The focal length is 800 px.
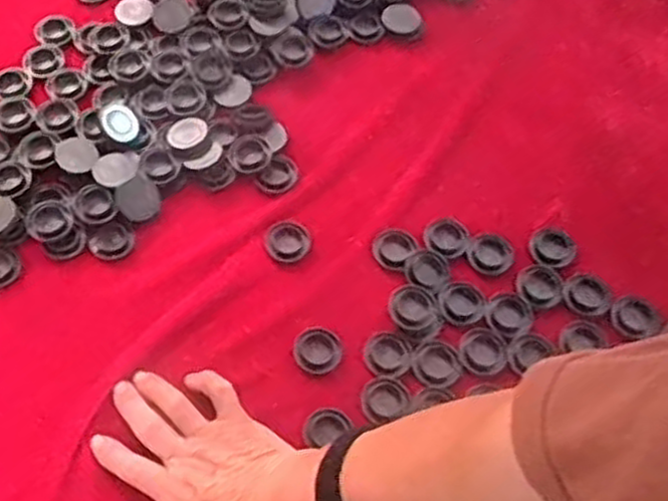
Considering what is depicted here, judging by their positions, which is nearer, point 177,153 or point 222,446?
point 222,446

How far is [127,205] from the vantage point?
0.60 metres

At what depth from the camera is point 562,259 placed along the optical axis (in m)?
0.60

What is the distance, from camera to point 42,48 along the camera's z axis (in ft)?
2.21

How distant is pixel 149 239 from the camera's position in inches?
23.61

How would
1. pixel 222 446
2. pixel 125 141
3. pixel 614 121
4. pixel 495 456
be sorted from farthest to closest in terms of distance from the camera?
pixel 614 121 > pixel 125 141 > pixel 222 446 > pixel 495 456

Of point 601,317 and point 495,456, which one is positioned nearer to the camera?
point 495,456

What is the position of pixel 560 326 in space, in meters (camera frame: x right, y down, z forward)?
(0.163, 0.055, 0.592)

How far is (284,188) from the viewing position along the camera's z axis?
0.62m

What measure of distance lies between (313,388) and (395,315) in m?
0.08

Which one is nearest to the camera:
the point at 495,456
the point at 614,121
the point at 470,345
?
the point at 495,456

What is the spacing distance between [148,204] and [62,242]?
0.228 ft

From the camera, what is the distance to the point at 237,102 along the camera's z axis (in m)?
0.66

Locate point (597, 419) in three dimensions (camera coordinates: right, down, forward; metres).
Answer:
(0.099, 0.064, 0.312)

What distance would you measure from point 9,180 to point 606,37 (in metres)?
0.55

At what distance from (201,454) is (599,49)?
52.3 cm

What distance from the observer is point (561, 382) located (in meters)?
0.34

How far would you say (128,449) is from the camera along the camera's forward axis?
0.52 meters

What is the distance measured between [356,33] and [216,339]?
30.4cm

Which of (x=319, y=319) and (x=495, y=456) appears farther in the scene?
(x=319, y=319)

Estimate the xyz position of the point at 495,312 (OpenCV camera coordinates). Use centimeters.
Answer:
(11.7, 4.5, 59.2)

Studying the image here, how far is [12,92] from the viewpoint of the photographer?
0.65 m

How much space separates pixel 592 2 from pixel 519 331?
344 millimetres
